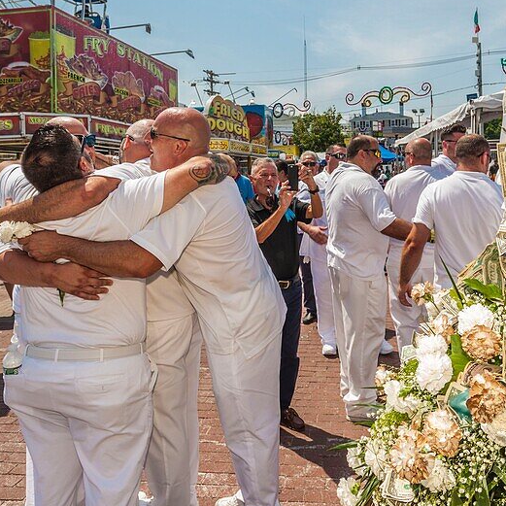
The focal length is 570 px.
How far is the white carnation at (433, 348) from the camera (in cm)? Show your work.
Opposite edges: (416, 347), (448, 347)
Actual size ≈ 8.3 cm
Size in the image = 448 - 416 = 32 px
Distance from the camera = focal length × actual size / size in the image = 570 × 8.3 / 32 = 147.8 cm
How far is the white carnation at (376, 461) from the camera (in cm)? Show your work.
Opposite edges: (374, 438), (381, 479)
Actual size ≈ 10.6 cm
Size in the image = √((381 - 374)² + (479 - 438)²) = 42 px
Distance from the camera = focal length × actual size / size in the image = 570 × 10.6 / 42 = 143.9 cm
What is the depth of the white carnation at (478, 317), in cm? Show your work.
Opposite edges: (457, 319), (495, 319)
Actual size ≈ 9.3 cm
Size in the image = 495 - 457 = 38 px
Distance from the camera = focal length × actual size / size in the image = 570 × 9.3 / 38 = 139.5 cm
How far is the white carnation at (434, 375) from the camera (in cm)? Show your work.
Opposite edges: (434, 351), (434, 393)
Actual size ≈ 10.2 cm
Size in the image = 393 - 351 = 42 px
Distance from the camera = focal length × actual size / size in the image = 570 × 10.2 / 42 = 138.4 cm
